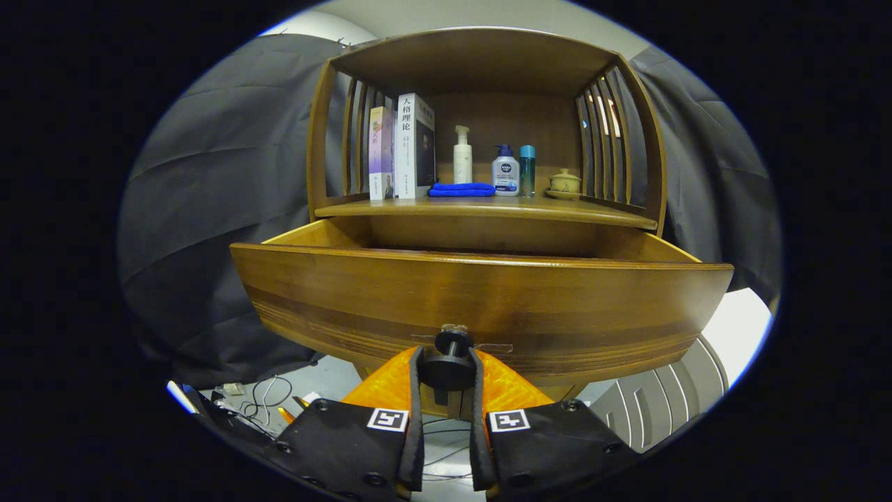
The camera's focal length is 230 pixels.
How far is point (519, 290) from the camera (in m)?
0.14
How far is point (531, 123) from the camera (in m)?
0.49
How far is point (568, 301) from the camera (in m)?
0.13
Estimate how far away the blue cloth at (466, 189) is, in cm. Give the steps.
Actual size ≈ 13.3 cm
Endpoints: (429, 190), (495, 189)
Size in the image = √((495 − 429)² + (190 − 189)²) = 66 px
Distance from the camera = focal length × actual size / size in the image = 230 × 13.3 / 66 = 46.3 cm
